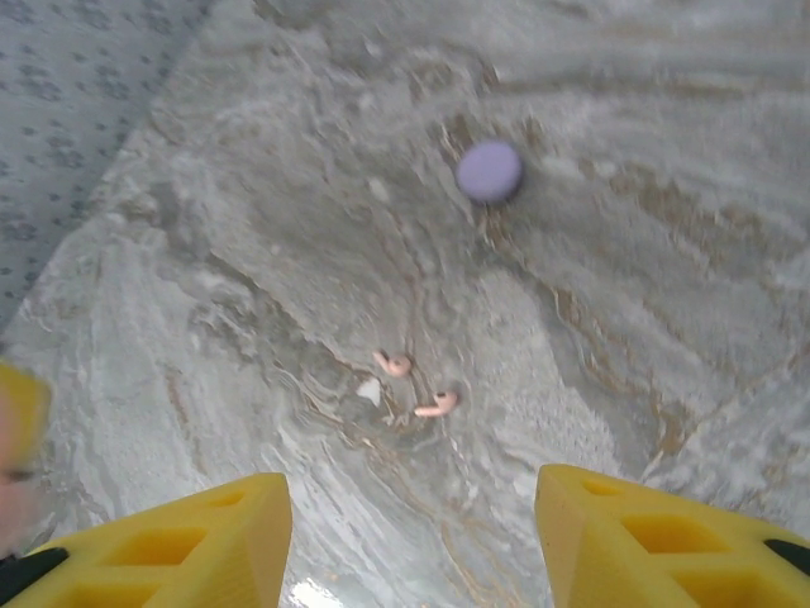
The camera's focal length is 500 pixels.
Image-space vertical direction of the lilac disc relative to the small peach smooth-plastic earbud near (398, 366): up or down? Answer: up
After the gripper moves 100 mm in its pointing direction, are the fingertips beyond the point level with the small peach smooth-plastic earbud? Answer yes or no. Answer: no
Quick check: is the lilac disc to the right of the end effector? Answer yes or no. Answer: yes
